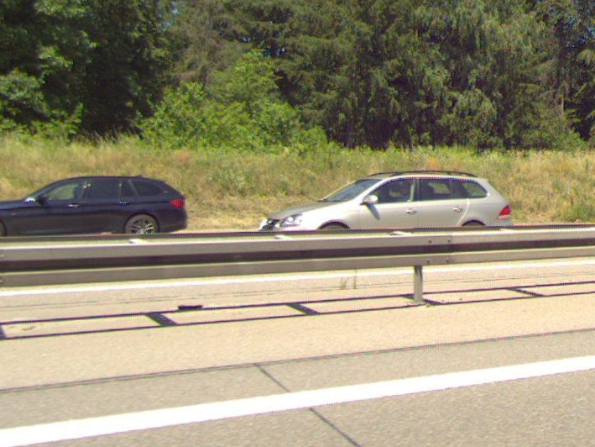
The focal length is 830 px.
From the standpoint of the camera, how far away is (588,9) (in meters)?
58.2

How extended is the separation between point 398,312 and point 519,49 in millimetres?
43179

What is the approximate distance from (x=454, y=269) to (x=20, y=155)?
2045 cm

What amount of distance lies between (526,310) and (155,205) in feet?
42.5

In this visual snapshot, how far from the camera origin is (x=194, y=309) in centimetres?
807

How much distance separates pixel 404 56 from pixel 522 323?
45398 millimetres

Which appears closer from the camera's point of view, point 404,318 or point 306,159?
point 404,318

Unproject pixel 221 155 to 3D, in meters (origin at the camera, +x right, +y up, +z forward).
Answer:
(-2.57, 2.30, 30.20)

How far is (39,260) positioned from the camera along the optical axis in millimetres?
7163

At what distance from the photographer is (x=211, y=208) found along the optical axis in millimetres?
19851

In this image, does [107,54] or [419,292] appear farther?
[107,54]

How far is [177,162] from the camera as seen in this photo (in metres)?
29.3

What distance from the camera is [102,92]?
5254 centimetres

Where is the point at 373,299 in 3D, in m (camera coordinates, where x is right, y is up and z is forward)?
(0.78, -0.73, 8.37)

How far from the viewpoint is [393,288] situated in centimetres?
910

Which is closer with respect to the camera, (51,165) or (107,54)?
(51,165)

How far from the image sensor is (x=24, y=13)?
41.8m

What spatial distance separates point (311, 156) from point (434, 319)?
24.1m

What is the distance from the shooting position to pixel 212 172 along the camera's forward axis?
29.2 metres

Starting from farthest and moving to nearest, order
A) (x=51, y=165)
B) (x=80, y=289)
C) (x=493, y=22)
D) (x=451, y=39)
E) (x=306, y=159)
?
(x=451, y=39), (x=493, y=22), (x=306, y=159), (x=51, y=165), (x=80, y=289)

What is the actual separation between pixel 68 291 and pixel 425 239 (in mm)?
3864

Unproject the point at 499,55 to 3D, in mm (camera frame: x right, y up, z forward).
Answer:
(12408, 9989, 49452)

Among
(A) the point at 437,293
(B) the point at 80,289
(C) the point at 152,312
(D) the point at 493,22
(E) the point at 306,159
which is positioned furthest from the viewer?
(D) the point at 493,22
